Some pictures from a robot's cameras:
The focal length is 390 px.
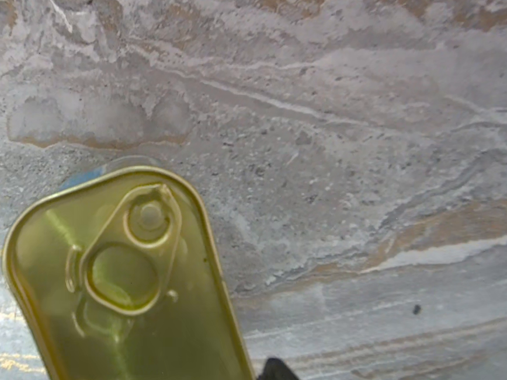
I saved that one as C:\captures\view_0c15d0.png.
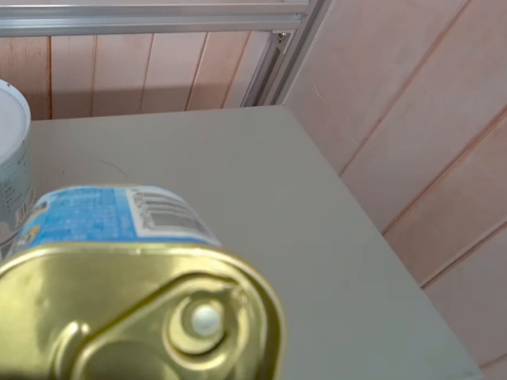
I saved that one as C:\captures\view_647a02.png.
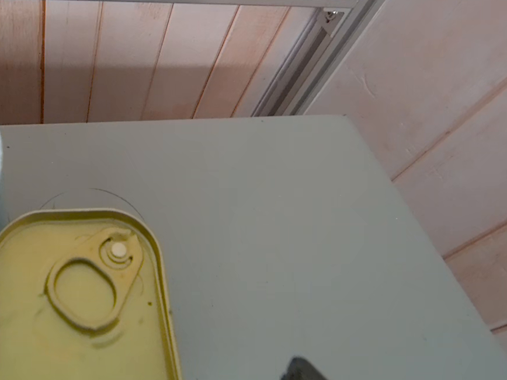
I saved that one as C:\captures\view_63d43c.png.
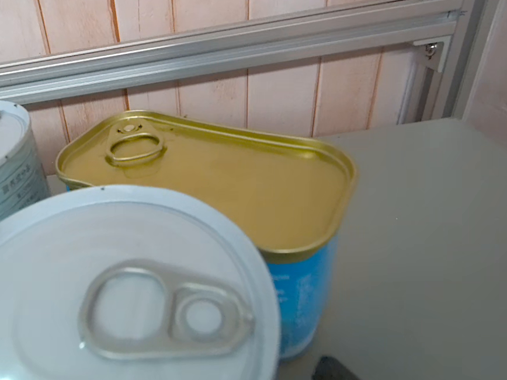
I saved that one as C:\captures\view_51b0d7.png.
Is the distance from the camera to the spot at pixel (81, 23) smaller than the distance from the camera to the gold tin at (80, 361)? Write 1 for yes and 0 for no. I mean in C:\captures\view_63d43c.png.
0
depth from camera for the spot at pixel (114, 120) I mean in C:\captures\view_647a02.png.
28.3 centimetres
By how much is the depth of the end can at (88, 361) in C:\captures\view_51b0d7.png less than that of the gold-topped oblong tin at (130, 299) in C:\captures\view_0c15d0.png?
3.6 centimetres
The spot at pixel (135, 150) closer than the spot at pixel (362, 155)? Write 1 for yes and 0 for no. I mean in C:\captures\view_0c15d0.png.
1
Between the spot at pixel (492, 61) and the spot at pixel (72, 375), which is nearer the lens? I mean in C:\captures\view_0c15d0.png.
the spot at pixel (72, 375)
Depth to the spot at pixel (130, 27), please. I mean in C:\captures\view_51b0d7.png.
32.9 centimetres
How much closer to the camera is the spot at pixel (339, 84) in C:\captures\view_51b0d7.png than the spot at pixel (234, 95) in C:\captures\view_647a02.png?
13.7 centimetres
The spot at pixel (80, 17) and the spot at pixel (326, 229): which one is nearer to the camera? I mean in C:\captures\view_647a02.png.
the spot at pixel (326, 229)
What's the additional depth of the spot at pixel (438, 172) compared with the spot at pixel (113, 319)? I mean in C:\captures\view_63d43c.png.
28.9 centimetres
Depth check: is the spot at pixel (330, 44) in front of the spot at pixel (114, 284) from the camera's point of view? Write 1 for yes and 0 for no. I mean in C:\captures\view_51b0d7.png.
0
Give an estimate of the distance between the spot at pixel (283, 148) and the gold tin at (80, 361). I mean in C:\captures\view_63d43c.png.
17.7 centimetres
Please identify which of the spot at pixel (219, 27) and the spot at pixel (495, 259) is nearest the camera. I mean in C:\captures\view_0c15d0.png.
the spot at pixel (219, 27)
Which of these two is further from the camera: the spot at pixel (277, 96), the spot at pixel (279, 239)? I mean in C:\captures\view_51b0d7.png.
the spot at pixel (277, 96)
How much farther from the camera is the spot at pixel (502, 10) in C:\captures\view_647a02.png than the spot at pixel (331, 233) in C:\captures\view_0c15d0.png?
19.0 centimetres
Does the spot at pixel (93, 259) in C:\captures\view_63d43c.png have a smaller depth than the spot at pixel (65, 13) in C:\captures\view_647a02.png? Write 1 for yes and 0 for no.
1
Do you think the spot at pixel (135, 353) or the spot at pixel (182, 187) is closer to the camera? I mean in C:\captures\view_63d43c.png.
the spot at pixel (135, 353)
